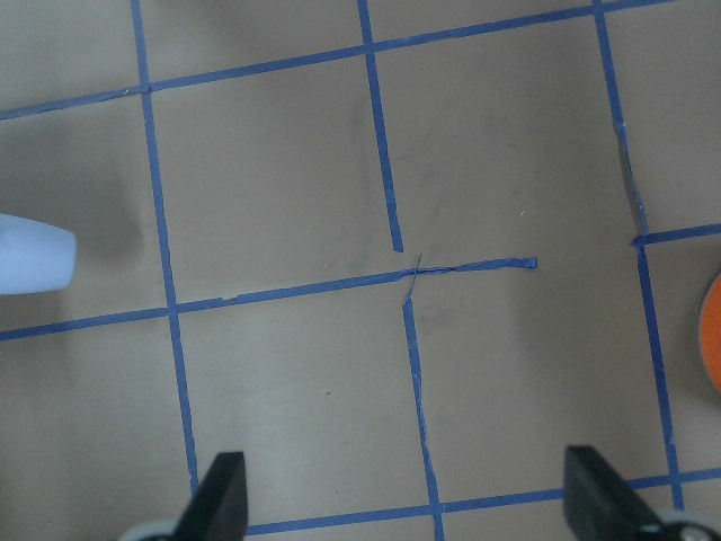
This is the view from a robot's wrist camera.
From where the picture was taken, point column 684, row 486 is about fifty-one centimetres away.
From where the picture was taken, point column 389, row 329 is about fifty-four centimetres away.
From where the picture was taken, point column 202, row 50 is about fifty-six centimetres away.
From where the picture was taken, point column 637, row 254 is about fifty-two centimetres away.
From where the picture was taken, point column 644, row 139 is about fifty-two centimetres away.
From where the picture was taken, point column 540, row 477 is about fifty-two centimetres away.
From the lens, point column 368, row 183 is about fifty-four centimetres away.
